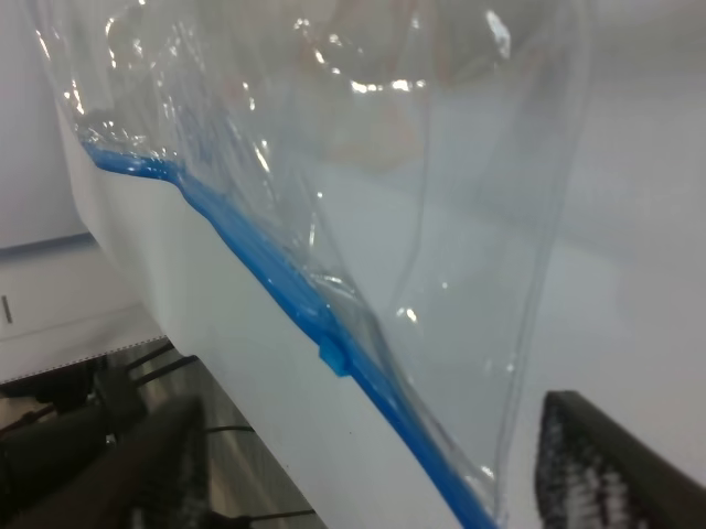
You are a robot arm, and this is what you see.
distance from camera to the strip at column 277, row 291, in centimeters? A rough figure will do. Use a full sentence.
The strip at column 277, row 291 lies at roughly 34 cm from the camera.
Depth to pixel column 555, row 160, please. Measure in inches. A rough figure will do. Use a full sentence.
The estimated depth of pixel column 555, row 160 from the camera is 7 in.
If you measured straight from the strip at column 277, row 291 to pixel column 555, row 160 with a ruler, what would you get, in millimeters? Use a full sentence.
The distance of the strip at column 277, row 291 from pixel column 555, row 160 is about 196 mm.
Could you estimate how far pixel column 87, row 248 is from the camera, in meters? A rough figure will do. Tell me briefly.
The depth of pixel column 87, row 248 is 1.22 m.
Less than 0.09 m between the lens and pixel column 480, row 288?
No.
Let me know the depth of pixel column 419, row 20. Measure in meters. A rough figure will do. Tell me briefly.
Pixel column 419, row 20 is at a depth of 0.20 m.
